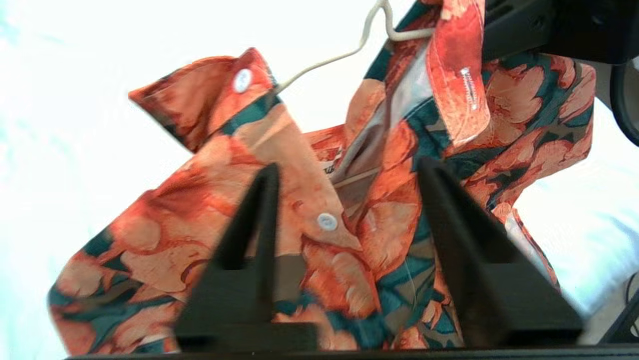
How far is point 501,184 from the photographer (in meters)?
0.33

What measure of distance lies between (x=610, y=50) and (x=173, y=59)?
0.61 m

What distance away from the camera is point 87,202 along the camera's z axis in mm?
467

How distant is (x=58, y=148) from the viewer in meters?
0.50

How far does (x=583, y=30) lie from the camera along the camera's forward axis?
0.15 meters

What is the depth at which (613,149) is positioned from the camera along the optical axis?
0.52 meters

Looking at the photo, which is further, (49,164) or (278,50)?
(278,50)

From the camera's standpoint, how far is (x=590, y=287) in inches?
17.15

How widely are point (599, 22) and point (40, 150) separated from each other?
665 mm

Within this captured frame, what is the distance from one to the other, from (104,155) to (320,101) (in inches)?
13.91

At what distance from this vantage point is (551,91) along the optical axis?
211 mm

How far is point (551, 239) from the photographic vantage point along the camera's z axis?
0.45m

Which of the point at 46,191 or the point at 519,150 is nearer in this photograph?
the point at 519,150

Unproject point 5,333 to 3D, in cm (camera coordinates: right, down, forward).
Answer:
(-38.2, 18.1, 38.9)

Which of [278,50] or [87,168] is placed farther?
[278,50]

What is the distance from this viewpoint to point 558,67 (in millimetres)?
197

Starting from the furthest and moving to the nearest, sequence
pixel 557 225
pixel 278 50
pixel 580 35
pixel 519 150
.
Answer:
pixel 278 50 > pixel 557 225 > pixel 519 150 > pixel 580 35

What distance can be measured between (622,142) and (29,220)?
0.93 meters

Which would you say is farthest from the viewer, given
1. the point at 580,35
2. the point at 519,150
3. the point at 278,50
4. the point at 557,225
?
the point at 278,50

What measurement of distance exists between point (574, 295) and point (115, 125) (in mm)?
728

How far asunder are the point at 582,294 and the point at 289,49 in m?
0.60

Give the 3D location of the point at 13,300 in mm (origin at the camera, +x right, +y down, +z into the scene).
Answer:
(-389, 147, 406)

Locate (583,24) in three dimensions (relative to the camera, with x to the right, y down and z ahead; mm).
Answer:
(125, -76, 150)
